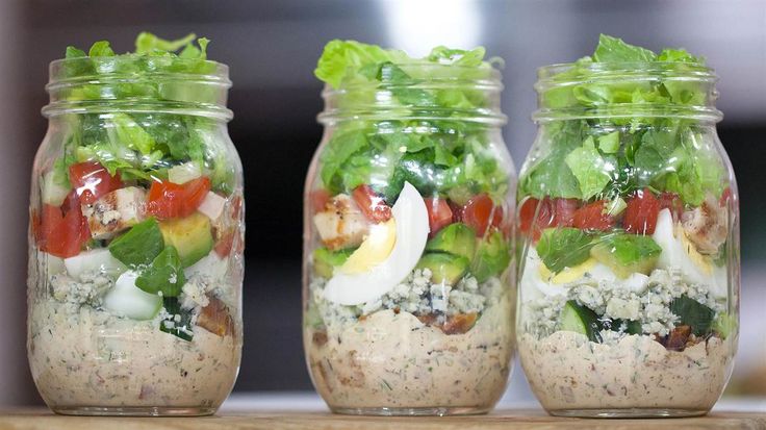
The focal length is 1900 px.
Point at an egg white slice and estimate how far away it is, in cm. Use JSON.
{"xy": [394, 260], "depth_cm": 68.1}
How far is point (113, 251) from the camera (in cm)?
67.0
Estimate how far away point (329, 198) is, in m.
0.703
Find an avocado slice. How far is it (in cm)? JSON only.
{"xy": [627, 253], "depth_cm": 66.1}
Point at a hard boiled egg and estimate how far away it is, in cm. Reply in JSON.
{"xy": [570, 277], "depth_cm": 67.0}
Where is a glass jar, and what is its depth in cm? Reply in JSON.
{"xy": [136, 239], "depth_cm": 67.0}
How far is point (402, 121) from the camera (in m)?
0.701
